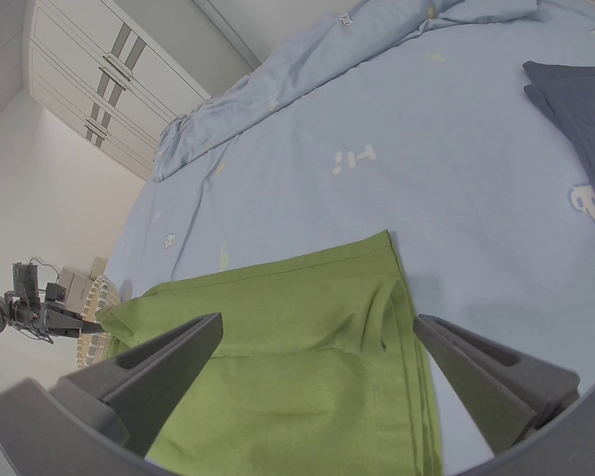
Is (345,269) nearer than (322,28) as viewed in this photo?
Yes

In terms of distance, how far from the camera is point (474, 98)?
0.477 feet

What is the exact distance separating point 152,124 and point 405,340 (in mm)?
1755

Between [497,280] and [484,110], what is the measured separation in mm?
170

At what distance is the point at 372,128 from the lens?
213 mm

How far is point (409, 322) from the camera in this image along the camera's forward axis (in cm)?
12.1

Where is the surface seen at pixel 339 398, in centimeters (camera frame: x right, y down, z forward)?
(2.6, 10.7, 11.9)

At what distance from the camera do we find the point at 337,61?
1.005ft

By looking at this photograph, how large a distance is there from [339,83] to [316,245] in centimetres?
30.7

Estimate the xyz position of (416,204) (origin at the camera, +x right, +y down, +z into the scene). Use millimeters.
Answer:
(96, -26, 151)

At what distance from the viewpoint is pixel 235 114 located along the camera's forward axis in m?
0.464

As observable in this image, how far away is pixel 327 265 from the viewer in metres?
0.175

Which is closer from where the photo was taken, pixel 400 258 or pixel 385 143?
pixel 400 258

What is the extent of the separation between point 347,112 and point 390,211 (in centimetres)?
17.7

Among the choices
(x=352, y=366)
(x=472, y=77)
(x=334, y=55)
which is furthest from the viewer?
(x=334, y=55)

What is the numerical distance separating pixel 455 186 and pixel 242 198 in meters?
0.269

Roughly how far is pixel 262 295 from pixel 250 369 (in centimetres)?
6.7

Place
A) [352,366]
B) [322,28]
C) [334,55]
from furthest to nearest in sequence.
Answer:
[322,28] > [334,55] > [352,366]

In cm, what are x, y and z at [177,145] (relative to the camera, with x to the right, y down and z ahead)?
(-48.8, -35.7, 72.8)

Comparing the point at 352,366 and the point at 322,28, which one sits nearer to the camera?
the point at 352,366

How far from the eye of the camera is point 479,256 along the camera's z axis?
0.359 ft

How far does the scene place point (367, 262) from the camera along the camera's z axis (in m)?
0.155

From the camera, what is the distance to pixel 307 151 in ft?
0.864
